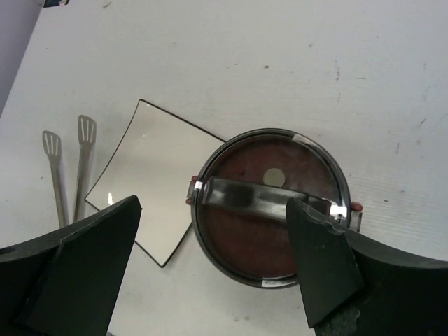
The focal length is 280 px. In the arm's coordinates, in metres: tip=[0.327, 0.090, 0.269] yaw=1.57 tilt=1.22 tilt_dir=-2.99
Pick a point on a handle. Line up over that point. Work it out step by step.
Handle: at (264, 201)
Spot straight below the gripper: (263, 223)
Offset right in the image ≈ 0.009 m
Offset up in the image ≈ 0.014 m
Image right, in the arm's axes = (cos(yaw), sin(yaw)) = (cos(1.57), sin(1.57)) = (0.001, 1.000)
Image up, in the arm's axes = (-sin(yaw), cos(yaw)) = (-1.000, 0.001)
Move = offset right * image right + offset up * image up = 0.009 * (0.001, 1.000) + 0.014 * (-1.000, 0.001) = (-0.014, 0.009) m
Target = tip + move = (0.327, 0.090) + (-0.014, 0.009) = (0.313, 0.099) m
Length of the move = sqrt((-0.014)^2 + 0.009^2) = 0.017 m
Lined up before moving (within 0.02 m)? 0.017 < 0.02, so yes
